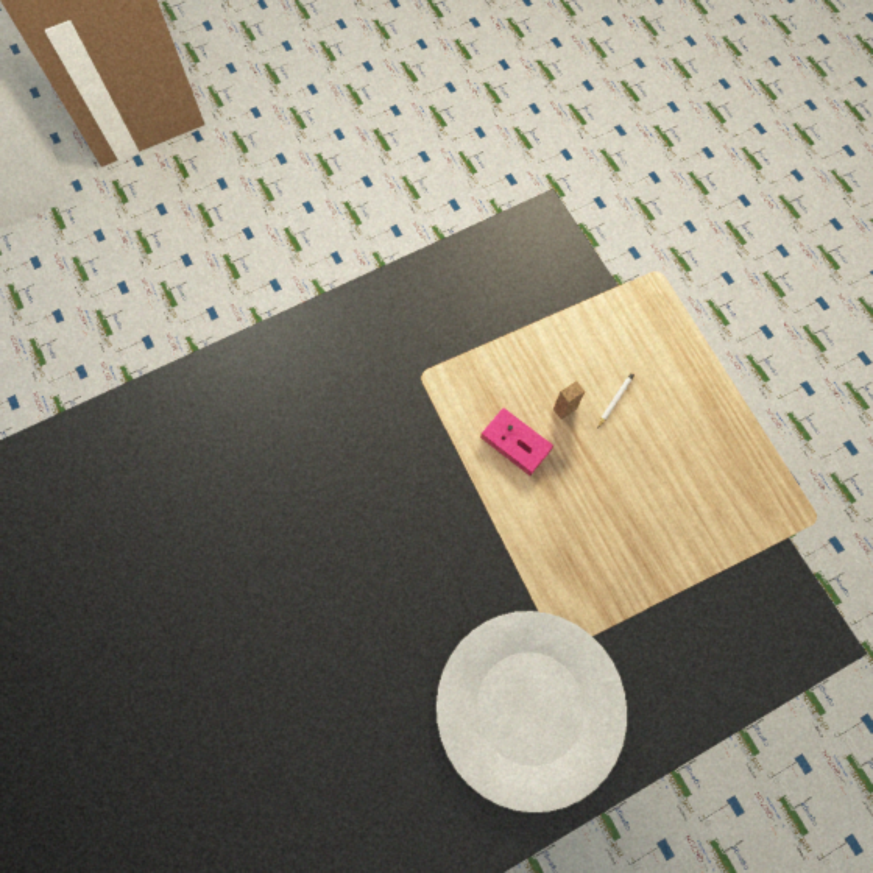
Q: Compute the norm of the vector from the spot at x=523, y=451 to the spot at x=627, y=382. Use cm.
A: 19
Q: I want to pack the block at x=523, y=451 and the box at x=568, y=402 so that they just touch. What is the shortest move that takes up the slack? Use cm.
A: 4
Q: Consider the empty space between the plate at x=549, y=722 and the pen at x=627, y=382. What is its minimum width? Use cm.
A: 27
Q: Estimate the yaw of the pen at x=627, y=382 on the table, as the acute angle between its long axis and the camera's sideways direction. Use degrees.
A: 56
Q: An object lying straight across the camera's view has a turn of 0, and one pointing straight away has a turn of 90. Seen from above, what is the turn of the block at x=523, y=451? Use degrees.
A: 40
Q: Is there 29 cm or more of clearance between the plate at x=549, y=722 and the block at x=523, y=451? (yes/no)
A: No.
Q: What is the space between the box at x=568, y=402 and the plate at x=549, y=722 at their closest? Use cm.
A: 27
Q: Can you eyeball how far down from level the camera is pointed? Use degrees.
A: 71
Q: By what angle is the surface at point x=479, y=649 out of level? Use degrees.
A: 14
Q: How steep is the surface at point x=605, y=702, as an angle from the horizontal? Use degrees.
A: 14
